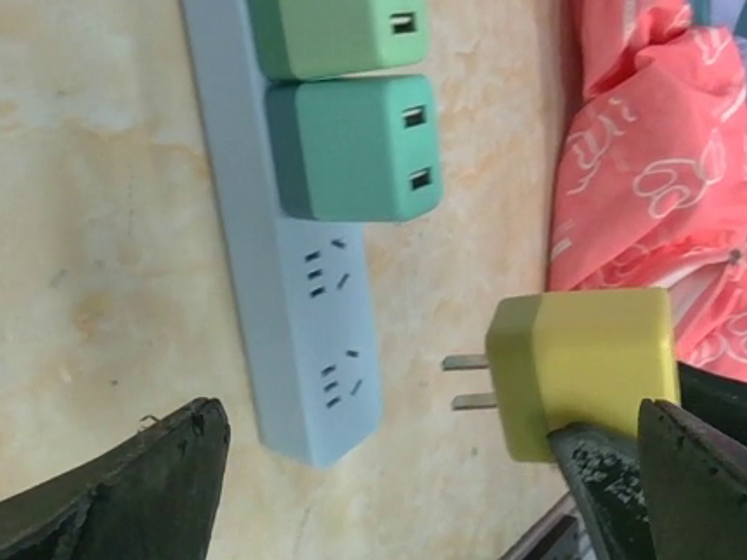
1. Would a gripper entering from the left border of the photo reach the plug @ 584,370 sooner than one entering from the right border?
no
2. To put the plug @ 584,370 dead centre, is aiming the camera a bit more to the right the correct fix?
yes
